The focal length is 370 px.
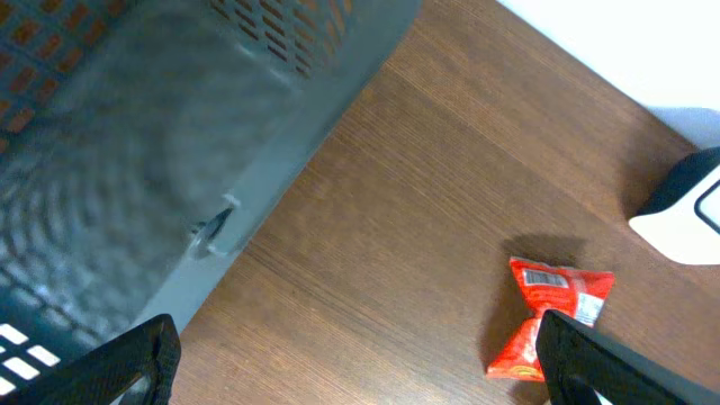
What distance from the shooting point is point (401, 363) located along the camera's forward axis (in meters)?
0.419

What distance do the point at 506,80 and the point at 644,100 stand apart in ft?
0.594

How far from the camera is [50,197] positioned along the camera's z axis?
0.363 meters

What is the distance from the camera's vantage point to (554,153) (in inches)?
17.51

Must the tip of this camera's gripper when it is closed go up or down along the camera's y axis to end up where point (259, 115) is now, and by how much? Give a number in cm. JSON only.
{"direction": "up", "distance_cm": 12.6}

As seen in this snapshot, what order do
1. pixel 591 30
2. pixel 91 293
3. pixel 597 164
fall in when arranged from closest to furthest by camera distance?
pixel 91 293
pixel 591 30
pixel 597 164

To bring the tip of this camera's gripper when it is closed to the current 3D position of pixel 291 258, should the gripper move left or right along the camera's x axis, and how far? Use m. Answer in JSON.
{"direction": "left", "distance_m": 0.079}

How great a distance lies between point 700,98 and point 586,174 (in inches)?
5.46

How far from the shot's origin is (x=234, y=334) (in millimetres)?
405

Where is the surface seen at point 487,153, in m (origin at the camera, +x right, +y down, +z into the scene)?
(0.151, -0.060, 0.438)

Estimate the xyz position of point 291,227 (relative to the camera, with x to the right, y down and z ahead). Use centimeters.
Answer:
(-8.0, 2.8, 41.6)

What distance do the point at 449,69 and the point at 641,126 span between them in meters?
0.256

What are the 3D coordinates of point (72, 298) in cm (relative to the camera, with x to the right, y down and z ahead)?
(-29.1, 9.5, 36.2)

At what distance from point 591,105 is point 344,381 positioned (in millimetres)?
448

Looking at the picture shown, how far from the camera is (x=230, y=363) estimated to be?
0.403m

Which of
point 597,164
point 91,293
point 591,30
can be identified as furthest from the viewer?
point 597,164

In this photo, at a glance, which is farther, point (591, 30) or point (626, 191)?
point (626, 191)

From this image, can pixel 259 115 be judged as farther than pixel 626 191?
No

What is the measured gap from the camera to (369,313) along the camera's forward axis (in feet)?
1.374

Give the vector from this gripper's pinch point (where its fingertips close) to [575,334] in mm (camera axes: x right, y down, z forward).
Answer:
(48, -5, -15)

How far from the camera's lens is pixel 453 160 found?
17.11 inches

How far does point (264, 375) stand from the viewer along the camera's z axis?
0.406m

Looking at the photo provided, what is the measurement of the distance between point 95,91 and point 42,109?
0.048 m

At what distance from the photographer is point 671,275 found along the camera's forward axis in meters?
0.451

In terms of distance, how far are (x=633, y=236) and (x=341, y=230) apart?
363 mm

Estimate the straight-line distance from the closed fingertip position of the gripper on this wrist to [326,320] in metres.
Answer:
0.336

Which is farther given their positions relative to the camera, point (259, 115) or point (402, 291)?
point (402, 291)
